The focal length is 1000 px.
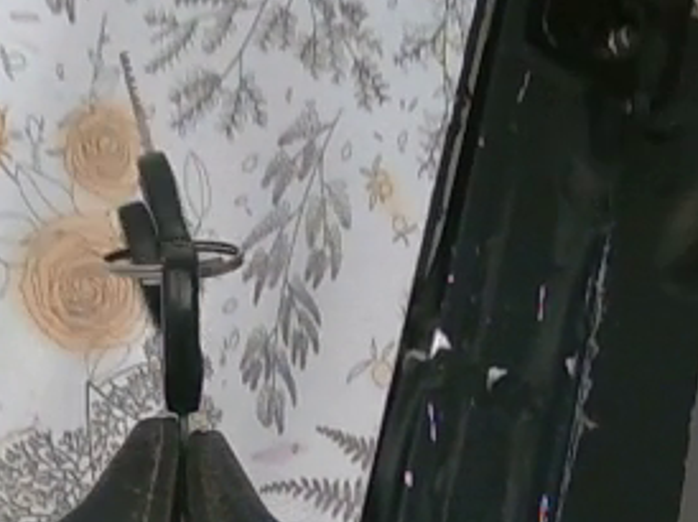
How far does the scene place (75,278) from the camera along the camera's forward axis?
287 millimetres

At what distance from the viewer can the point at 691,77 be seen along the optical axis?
43.4 centimetres

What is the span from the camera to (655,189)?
16.25 inches

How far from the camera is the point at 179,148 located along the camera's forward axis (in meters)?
0.313

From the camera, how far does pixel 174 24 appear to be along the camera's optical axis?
32.0 centimetres

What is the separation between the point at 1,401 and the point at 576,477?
20.7 centimetres

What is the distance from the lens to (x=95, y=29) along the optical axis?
12.03 inches

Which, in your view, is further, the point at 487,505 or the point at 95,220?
the point at 487,505

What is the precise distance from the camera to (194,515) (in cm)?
10.3

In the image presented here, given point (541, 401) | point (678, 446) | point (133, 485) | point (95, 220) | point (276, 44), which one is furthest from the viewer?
point (678, 446)

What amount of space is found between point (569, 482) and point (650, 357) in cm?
6.3

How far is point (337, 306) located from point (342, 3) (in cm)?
10.7

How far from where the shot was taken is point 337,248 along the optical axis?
335 mm

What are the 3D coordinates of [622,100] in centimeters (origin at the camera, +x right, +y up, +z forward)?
(10.4, 6.1, 41.2)

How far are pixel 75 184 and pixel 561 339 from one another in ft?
0.611

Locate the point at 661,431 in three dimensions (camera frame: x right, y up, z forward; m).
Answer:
(0.115, -0.064, 0.392)

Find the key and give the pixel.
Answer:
(169, 276)

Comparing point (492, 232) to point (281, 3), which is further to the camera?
point (492, 232)
